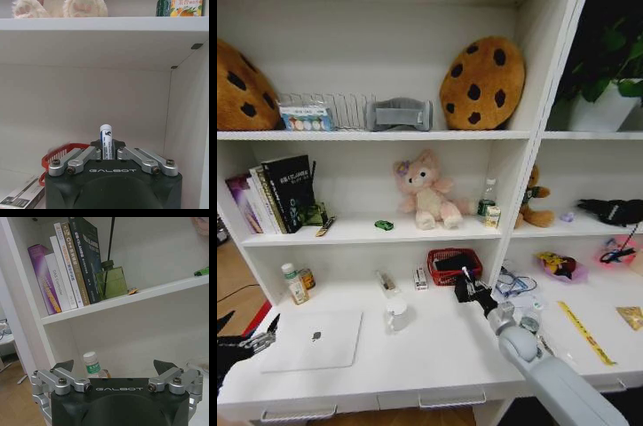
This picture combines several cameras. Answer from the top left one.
Which is the closer of the two, the spot at pixel <123, 24> or the spot at pixel <34, 77>?
Answer: spot at pixel <123, 24>
Checking: how far is the spot at pixel <10, 156> from my camera right now, in centimeters?
Answer: 48.7
What depth would a depth sensor at the camera report for the spot at pixel <50, 102>, in centimeters?
Answer: 46.6
Guess how far the spot at pixel <56, 92> is from the lens. (Unit: centimeters)
Answer: 46.3
What's the depth to the spot at pixel <192, 9>, in centimeters?
Answer: 24.9
quick q: the spot at pixel <9, 133> under 100 cm from the cam? (Y/N)
Answer: Y.
Kindly provide the distance between the spot at pixel <50, 102> and the spot at pixel <10, 156>. (Unit: centimeters)
Answer: 20.3
Compute the norm of the vector from the spot at pixel <9, 133> to the spot at pixel <192, 9>. (Unit: centimeters)
Answer: 51.9
